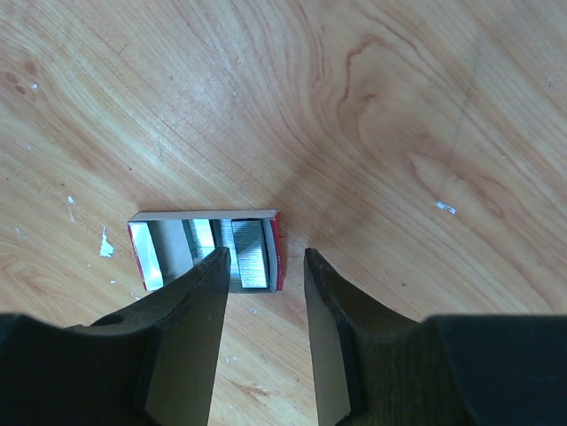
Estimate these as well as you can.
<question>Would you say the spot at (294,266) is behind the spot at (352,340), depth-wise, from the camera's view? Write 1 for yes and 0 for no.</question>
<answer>1</answer>
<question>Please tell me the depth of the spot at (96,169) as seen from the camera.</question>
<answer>I'd say 6.1 inches.</answer>
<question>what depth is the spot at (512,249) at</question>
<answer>The camera is 5.7 inches from the spot at (512,249).</answer>
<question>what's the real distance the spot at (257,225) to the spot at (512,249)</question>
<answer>Estimated: 4.3 inches.</answer>
